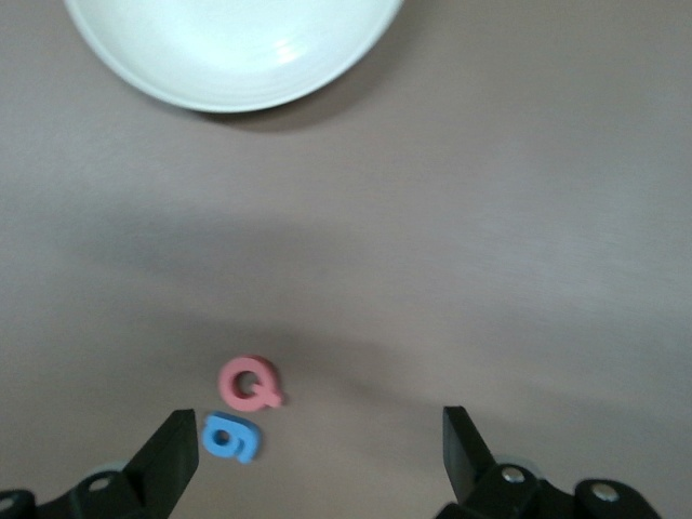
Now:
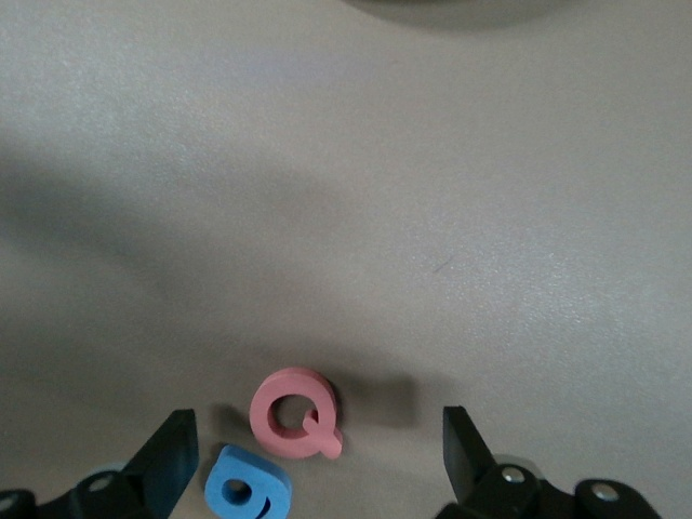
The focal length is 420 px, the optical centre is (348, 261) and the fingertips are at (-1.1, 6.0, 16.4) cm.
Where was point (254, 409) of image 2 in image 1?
[220, 383]
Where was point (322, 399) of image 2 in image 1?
[264, 373]
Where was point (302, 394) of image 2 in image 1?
[251, 370]
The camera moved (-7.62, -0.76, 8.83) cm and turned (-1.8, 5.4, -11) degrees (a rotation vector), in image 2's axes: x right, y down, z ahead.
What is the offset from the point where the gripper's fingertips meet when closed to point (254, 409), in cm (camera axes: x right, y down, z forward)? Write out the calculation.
Same point in image 1: (220, 383)
Lens distortion: small
Corrected for the turn = (220, 383) rotated by (1.8, -5.4, 11) degrees = (156, 342)
Shift in x = 156 - 254 = -98 px
Pixels from centre = 156 - 348 = -192 px
Depth = (focal length * move right - pixels from centre * move ahead) / shift = (420 * (-7.62) - (-192) * 8.83) / (-98) = (-3200.4 - (-1695.36)) / (-98) = -1505.04 / (-98) = 15.4 cm
Right of the camera = (x - centre x) * depth / focal length = (254 - 348) * 15.4 / 420 = -3.4 cm
Down from the camera = (y - centre y) * depth / focal length = (409 - 261) * 15.4 / 420 = 5.4 cm
Offset = (right, down, depth) - fingertips = (-3.4, 5.4, 15.4) - (-1.1, 6.0, 16.4) = (-2.3, -0.6, -1.0) cm
Would closing now pinch that exact spot? maybe
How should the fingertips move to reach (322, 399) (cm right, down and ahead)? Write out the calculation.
Same point in image 1: (264, 373)
Lens distortion: small
Corrected for the turn = (264, 373) rotated by (1.8, -5.4, 11) degrees = (204, 340)
Shift in x = 204 - 322 = -118 px
Pixels from centre = 204 - 348 = -144 px
Depth = (focal length * move right - pixels from centre * move ahead) / shift = (420 * (-7.62) - (-144) * 8.83) / (-118) = (-3200.4 - (-1271.52)) / (-118) = -1928.88 / (-118) = 16.3 cm
Right of the camera = (x - centre x) * depth / focal length = (322 - 348) * 16.3 / 420 = -1.0 cm
Down from the camera = (y - centre y) * depth / focal length = (399 - 261) * 16.3 / 420 = 5.4 cm
Offset = (right, down, depth) - fingertips = (-1.0, 5.4, 16.3) - (-1.1, 6.0, 16.4) = (0.1, -0.6, -0.1) cm
Would closing now pinch that exact spot? yes
